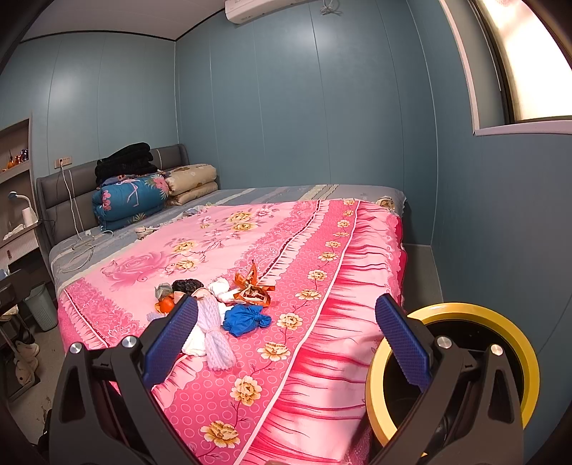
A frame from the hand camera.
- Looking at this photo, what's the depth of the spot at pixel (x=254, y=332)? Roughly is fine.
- Roughly 0.4 m.
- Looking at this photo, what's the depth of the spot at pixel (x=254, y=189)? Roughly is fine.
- Roughly 2.0 m.
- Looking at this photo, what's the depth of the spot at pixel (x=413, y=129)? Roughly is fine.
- Roughly 1.3 m.
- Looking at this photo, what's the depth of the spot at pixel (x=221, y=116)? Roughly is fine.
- Roughly 2.0 m.
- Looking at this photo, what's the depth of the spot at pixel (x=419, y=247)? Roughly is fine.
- Roughly 1.5 m.
